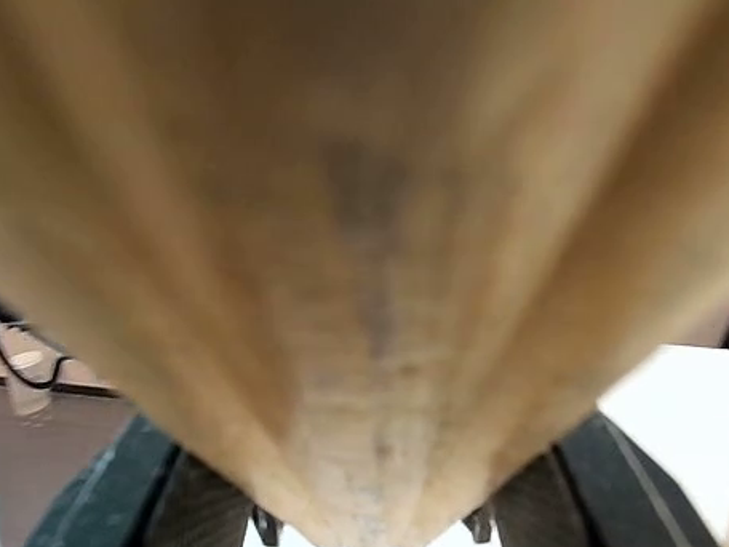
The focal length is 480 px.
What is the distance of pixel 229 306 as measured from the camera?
47mm

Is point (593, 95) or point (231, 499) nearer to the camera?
point (593, 95)

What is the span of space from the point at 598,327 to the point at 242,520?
0.063 m

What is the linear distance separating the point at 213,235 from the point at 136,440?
0.128 ft

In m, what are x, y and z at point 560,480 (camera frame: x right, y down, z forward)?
(0.025, 0.027, 0.060)

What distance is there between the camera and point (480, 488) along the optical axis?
7.2 cm

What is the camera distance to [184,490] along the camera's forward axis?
0.201 ft

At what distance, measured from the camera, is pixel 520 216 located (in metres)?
0.040

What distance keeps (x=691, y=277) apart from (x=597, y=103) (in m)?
0.021

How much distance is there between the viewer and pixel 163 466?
6.1 cm

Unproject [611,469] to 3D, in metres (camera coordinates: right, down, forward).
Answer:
(0.031, 0.025, 0.058)

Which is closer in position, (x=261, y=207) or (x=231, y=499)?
(x=261, y=207)

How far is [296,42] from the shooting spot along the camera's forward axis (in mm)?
32

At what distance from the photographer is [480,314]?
0.149ft

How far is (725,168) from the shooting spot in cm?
3.8

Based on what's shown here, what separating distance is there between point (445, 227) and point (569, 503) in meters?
0.042

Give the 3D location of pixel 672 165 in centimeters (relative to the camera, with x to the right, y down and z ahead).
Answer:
(2.4, -0.8, 3.8)

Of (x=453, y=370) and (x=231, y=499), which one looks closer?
(x=453, y=370)

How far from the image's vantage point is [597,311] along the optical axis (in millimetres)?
47

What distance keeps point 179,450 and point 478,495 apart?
4.5 centimetres
